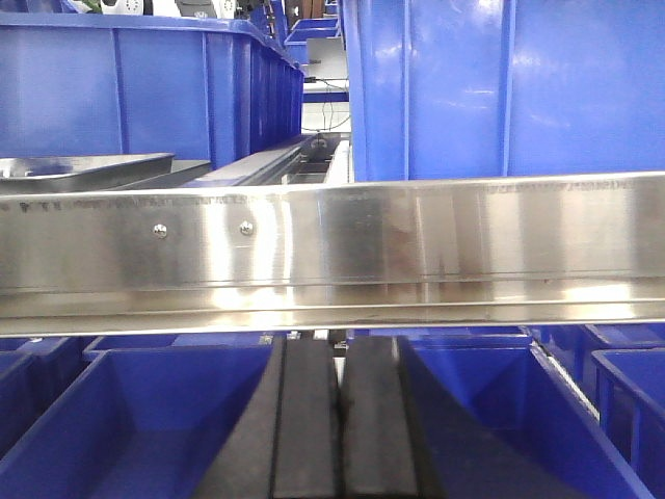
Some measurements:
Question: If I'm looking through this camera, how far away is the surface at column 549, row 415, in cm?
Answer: 84.8cm.

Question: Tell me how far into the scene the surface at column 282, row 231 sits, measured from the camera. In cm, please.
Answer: 32.4cm.

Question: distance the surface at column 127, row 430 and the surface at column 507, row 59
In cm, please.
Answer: 88.0cm.

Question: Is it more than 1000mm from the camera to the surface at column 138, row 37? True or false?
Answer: False.

